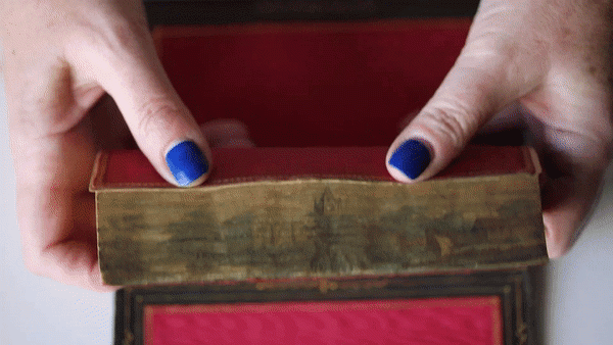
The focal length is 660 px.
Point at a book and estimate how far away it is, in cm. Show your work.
Position in the image: (317, 216)
Endpoints: (99, 223), (540, 210)
Apparent size = √((540 − 99)² + (223 − 210)²) = 441 px
Physical size ≈ 17.5 cm
Depth = focal length × physical size / apparent size = 660 × 17.5 / 441 = 26.2 cm
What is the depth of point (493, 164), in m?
0.263
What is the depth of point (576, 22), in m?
0.299
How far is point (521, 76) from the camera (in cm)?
29.0
